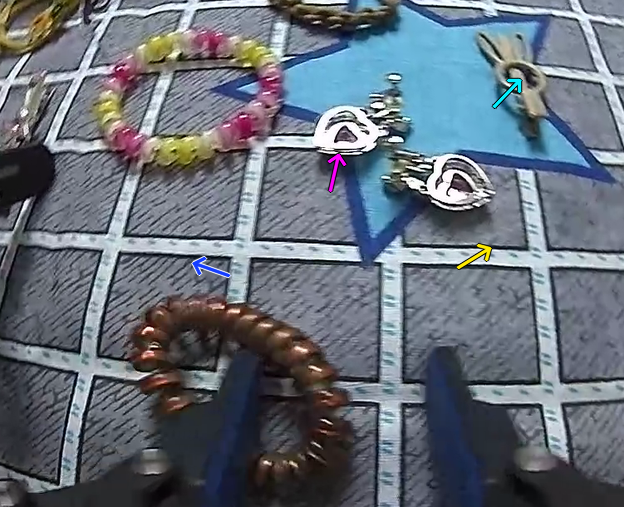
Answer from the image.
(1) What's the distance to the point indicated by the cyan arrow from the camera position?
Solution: 6 inches
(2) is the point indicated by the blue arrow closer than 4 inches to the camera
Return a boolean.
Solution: false
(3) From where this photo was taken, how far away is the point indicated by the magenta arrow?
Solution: 6 inches
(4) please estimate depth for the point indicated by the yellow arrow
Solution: 6 inches
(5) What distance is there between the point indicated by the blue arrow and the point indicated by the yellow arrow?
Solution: 3 inches
